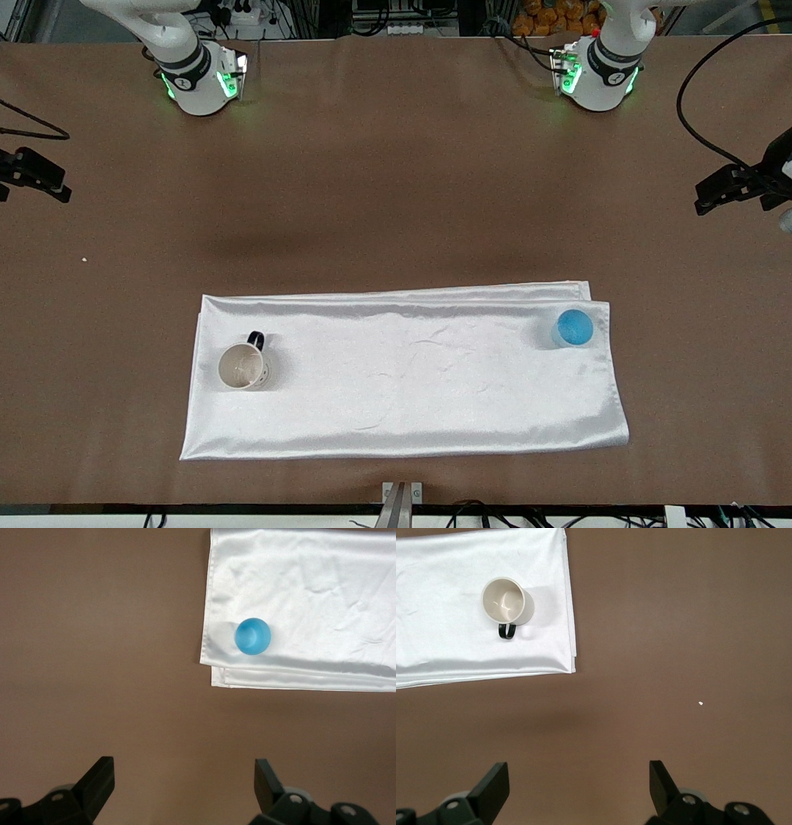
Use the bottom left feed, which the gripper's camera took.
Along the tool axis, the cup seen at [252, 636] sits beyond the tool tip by 0.332 m.
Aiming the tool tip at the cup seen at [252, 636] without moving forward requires 0.116 m to the right and 0.120 m up.
